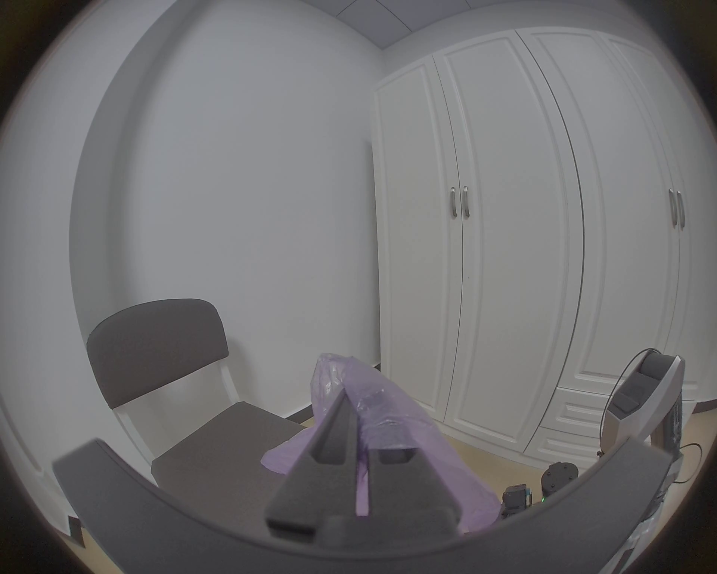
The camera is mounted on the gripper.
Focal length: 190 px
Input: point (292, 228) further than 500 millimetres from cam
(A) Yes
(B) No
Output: (A)
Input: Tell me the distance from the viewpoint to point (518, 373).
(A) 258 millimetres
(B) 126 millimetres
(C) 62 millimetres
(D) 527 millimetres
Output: (D)
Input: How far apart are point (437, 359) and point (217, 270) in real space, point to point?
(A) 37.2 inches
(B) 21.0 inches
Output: (A)
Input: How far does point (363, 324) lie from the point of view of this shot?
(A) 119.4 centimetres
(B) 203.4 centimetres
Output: (A)
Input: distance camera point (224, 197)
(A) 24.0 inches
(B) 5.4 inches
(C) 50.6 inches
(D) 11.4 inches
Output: (A)
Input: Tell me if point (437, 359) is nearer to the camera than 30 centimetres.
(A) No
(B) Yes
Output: (A)
